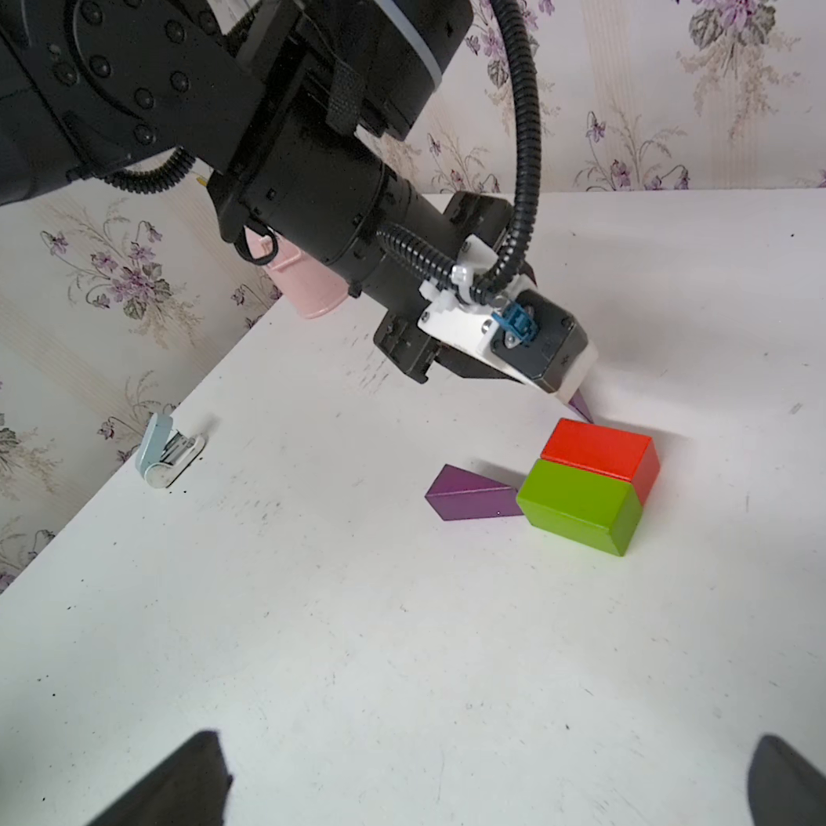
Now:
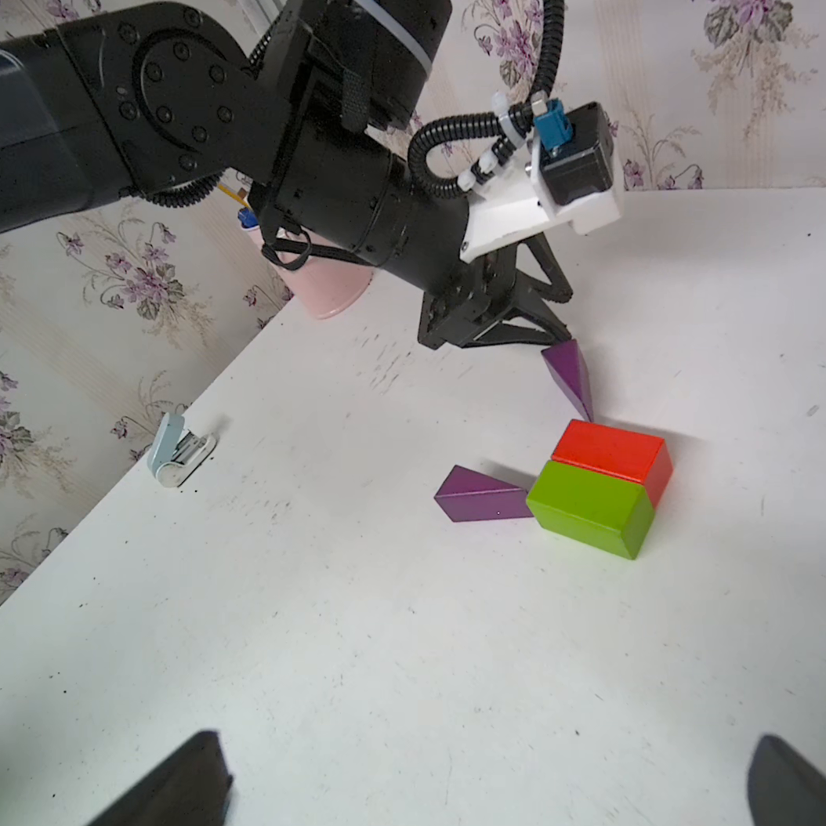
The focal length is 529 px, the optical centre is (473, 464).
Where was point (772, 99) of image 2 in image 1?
[756, 101]
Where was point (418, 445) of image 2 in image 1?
[408, 445]
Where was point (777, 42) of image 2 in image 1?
[760, 45]
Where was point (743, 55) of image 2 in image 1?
[727, 57]
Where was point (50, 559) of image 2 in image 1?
[37, 561]
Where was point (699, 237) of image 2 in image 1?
[685, 237]
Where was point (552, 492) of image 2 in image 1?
[541, 490]
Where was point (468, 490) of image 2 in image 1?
[458, 489]
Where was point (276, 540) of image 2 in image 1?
[266, 540]
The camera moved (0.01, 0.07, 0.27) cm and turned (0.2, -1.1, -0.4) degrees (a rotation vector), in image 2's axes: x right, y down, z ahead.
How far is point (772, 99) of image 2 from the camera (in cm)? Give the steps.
Same point in image 1: (756, 101)
Lens distortion: small, but non-square pixels can throw off triangulation
Depth by eye ≈ 40.5 cm
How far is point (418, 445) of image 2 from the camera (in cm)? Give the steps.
Same point in image 1: (408, 445)
Lens distortion: small
Without the rotation = (408, 445) rotated by (-0.2, 1.1, 0.4) degrees = (418, 446)
Parallax in y = 446 − 445 = 1 px, too small to triangulate
Depth by eye ≈ 41.7 cm
